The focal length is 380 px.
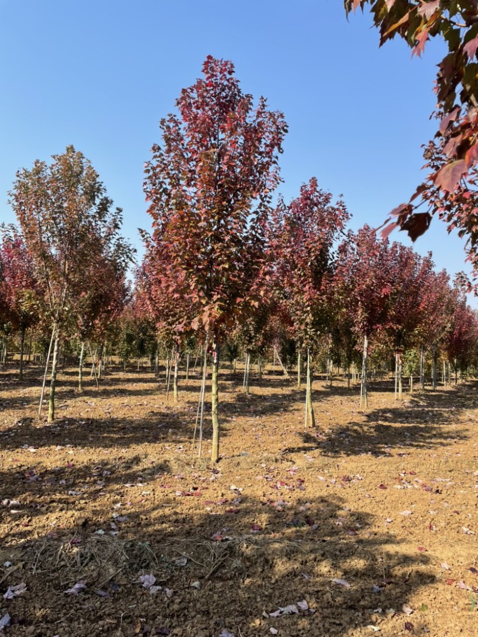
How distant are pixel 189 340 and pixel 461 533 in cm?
1400

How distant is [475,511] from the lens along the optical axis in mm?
5457

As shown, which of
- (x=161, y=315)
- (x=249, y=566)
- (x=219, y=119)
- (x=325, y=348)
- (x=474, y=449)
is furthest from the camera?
(x=325, y=348)

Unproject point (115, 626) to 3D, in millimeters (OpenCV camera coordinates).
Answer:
(-1006, 2514, 3076)

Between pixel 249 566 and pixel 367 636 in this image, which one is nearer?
pixel 367 636

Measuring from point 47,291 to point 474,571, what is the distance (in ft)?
36.7

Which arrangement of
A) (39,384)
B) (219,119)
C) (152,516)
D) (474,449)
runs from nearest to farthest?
(152,516) → (219,119) → (474,449) → (39,384)

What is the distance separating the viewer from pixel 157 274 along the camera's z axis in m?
7.47

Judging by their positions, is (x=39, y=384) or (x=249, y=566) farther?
(x=39, y=384)

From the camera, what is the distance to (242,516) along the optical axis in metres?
5.14

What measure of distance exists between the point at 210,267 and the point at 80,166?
632 cm

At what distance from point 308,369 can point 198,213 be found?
5940 mm

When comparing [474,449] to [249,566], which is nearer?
[249,566]

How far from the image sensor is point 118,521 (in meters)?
4.93

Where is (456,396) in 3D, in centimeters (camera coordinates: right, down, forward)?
(1325, 474, 2302)

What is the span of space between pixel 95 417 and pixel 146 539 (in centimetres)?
784

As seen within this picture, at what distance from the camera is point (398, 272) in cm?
1741

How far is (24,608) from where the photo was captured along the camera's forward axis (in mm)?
3240

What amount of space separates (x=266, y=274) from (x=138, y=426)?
6.42 meters

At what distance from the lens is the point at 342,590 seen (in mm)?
3521

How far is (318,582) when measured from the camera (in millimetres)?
3652

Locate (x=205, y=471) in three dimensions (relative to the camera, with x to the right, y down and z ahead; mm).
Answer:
(-616, 2843, 7012)

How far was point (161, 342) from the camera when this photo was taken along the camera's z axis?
18828 mm
